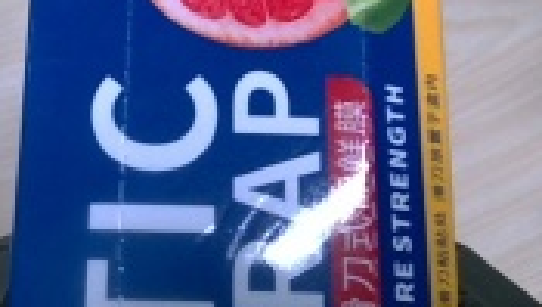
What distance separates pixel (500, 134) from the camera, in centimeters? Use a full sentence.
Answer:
The range from the camera to pixel (500, 134) is 46cm.
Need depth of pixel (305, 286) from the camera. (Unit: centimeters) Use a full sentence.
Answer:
From the lens, pixel (305, 286) is about 8cm away.
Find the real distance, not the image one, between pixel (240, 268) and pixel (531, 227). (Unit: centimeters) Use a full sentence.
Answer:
The distance from pixel (240, 268) to pixel (531, 227) is 41cm.
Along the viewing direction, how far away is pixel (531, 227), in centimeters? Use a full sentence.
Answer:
Pixel (531, 227) is at a depth of 46cm.
